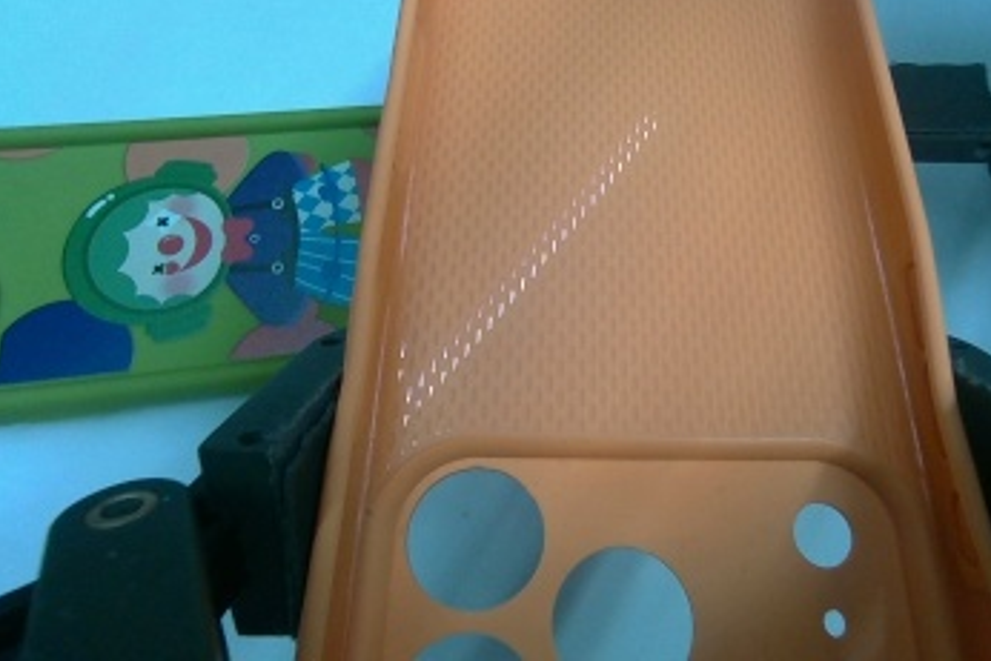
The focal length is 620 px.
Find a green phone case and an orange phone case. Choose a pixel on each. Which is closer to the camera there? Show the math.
Green phone case: pixel (144, 287), depth ≈ 15.0 cm
Orange phone case: pixel (645, 233), depth ≈ 8.3 cm
Comparison: 8.3 < 15.0
Closer: orange phone case
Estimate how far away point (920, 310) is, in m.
0.075
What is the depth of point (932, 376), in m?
0.071
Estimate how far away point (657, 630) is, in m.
0.147
